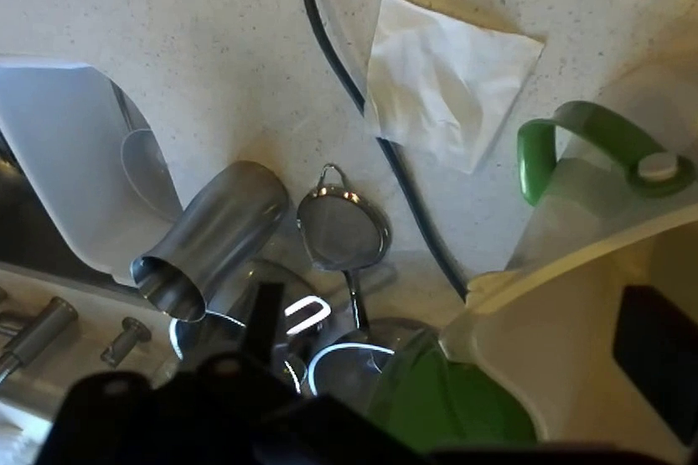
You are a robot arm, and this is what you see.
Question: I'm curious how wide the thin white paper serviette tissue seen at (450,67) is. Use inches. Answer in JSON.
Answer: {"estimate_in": 4.6}

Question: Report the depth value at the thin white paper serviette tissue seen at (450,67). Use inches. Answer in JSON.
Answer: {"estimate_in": 18.6}

